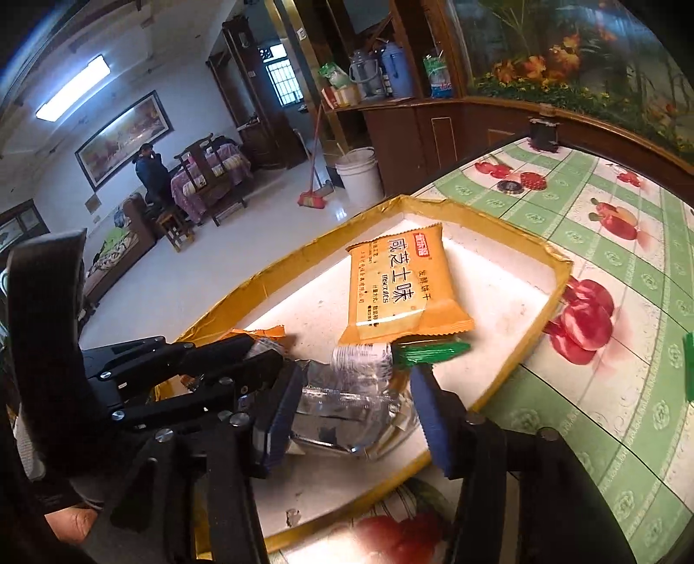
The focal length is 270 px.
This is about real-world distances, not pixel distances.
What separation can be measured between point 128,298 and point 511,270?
139.66 inches

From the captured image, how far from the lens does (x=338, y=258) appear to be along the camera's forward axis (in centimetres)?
25.6

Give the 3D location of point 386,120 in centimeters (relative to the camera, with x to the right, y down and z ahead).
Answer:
(18.2, -99.4, 124.4)

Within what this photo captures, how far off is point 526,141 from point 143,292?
322.7 cm

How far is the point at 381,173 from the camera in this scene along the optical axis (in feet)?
5.344

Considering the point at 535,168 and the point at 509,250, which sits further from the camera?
the point at 535,168

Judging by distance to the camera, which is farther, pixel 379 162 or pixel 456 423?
pixel 379 162

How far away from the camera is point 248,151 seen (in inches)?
141.82

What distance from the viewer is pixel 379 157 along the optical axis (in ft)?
4.982

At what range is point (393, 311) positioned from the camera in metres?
0.154

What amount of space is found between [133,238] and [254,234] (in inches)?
106.39

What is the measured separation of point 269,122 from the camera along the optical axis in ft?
9.318

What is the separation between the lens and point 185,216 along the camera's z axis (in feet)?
9.358

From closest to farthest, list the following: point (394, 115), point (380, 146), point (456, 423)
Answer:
point (456, 423) → point (394, 115) → point (380, 146)

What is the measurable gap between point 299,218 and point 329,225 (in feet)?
1.225

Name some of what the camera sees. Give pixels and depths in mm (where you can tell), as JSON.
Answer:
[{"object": "large orange biscuit pack", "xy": [397, 286], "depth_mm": 165}, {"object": "green fruit-print tablecloth", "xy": [607, 243]}, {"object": "silvery foil wrapper", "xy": [343, 385], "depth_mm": 147}, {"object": "green wrapper", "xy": [430, 349], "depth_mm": 158}]

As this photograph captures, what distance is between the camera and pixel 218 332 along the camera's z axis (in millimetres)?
219

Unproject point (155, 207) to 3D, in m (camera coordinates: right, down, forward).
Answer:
(-2.898, -1.336, 2.935)
